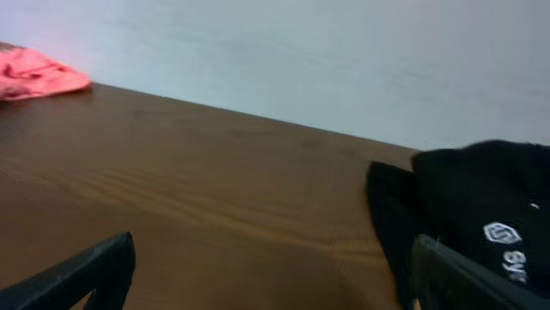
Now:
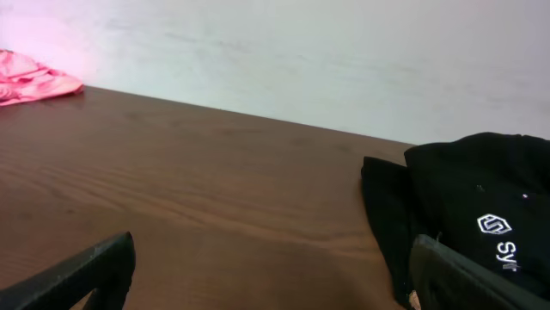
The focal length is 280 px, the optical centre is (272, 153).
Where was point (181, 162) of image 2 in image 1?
[186, 161]
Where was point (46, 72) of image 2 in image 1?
[56, 69]
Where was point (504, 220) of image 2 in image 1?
[512, 230]
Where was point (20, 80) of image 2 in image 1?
[30, 76]
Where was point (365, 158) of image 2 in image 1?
[372, 163]
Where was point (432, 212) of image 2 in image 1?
[438, 218]
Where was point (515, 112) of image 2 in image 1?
[524, 120]
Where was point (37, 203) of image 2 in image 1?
[43, 198]
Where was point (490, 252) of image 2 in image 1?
[496, 259]
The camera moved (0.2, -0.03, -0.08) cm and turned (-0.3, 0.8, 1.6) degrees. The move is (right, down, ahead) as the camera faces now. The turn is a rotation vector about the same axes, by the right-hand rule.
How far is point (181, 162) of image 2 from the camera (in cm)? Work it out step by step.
In image 1: (186, 161)
Lens distortion: small
With the camera's turn undone = (186, 161) rotated by (0.3, -0.8, -1.6) degrees = (182, 162)
Shift in x = 182 − 181 = 1 px, too small to triangulate
Estimated depth ≈ 43.2 cm
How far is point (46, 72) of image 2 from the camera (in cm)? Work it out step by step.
In image 1: (56, 69)
Lens distortion: small
With the camera's turn undone = (56, 69) rotated by (0.3, -0.8, -1.6) degrees = (47, 73)
Shift in x = 47 − 46 = 1 px, too small to triangulate
Estimated depth ≈ 61.1 cm
